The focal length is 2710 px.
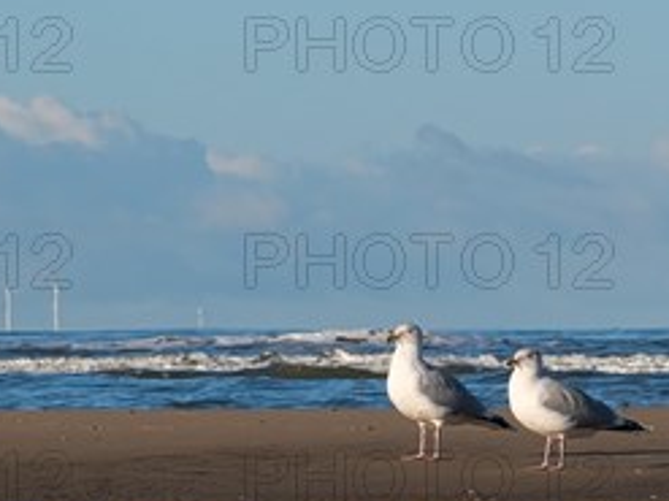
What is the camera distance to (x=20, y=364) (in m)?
49.0

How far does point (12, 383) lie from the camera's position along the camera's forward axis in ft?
138

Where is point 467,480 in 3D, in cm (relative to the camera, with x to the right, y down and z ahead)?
(90, 156, 1835)

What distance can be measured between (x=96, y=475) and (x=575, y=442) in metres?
5.35

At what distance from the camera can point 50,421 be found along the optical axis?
89.3ft

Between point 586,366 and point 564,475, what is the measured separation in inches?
1070

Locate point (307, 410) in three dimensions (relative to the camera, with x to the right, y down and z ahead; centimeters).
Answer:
(-31, 180, 3054)

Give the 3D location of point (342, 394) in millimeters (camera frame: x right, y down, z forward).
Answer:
(108, 1930, 36464)

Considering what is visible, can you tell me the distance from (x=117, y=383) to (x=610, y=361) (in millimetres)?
10740

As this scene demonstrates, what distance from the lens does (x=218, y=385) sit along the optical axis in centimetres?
3937

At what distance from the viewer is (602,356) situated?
50371mm

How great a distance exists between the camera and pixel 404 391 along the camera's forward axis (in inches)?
792

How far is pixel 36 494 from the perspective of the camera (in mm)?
17383

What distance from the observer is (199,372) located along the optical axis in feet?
147

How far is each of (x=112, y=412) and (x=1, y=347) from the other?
31.1 metres

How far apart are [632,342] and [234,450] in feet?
125

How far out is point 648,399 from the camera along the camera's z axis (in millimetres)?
35048
